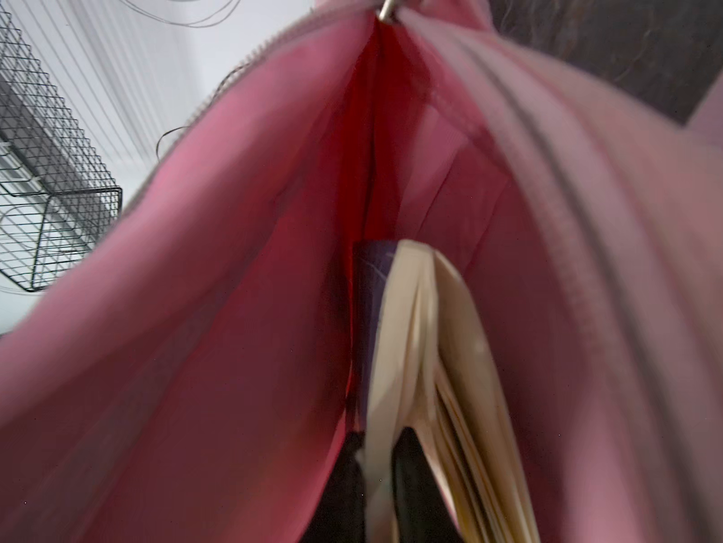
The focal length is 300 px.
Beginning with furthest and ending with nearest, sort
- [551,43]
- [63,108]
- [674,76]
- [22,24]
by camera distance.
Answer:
[63,108] → [22,24] → [551,43] → [674,76]

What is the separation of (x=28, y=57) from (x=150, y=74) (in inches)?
4.48

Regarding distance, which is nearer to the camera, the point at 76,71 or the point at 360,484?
the point at 360,484

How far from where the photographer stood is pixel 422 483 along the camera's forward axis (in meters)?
0.07

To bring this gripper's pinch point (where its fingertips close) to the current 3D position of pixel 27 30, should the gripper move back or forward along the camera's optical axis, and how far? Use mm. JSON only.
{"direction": "forward", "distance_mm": 257}

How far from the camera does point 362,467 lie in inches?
2.72

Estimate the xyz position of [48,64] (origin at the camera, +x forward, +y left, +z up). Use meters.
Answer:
(0.381, 0.370, 0.231)

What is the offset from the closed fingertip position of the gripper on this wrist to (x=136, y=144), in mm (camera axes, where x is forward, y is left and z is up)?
(396, 351, 235)

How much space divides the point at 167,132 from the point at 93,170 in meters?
0.13

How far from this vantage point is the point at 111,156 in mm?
495

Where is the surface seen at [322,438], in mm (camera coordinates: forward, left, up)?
(127, 16, -64)

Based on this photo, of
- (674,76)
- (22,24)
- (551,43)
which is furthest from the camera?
(22,24)

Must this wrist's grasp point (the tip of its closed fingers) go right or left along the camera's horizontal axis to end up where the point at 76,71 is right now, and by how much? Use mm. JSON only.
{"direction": "left", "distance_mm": 355}

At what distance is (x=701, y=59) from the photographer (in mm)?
81

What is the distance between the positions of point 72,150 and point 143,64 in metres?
0.17

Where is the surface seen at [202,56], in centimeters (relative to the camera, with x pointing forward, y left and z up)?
(41.3, 20.9, 26.7)

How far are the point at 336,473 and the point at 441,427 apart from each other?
1.14 inches

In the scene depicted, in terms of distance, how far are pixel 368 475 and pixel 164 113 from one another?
0.56 meters

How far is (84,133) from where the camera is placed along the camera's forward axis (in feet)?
1.49

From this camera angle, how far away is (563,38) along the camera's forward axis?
116 millimetres

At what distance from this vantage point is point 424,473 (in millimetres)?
67

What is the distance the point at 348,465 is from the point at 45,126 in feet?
1.91

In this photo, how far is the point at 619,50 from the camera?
99mm

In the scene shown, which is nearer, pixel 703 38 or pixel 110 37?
pixel 703 38

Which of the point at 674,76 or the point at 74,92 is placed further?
the point at 74,92

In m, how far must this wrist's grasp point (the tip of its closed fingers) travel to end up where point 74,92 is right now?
0.56

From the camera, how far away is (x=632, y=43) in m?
0.10
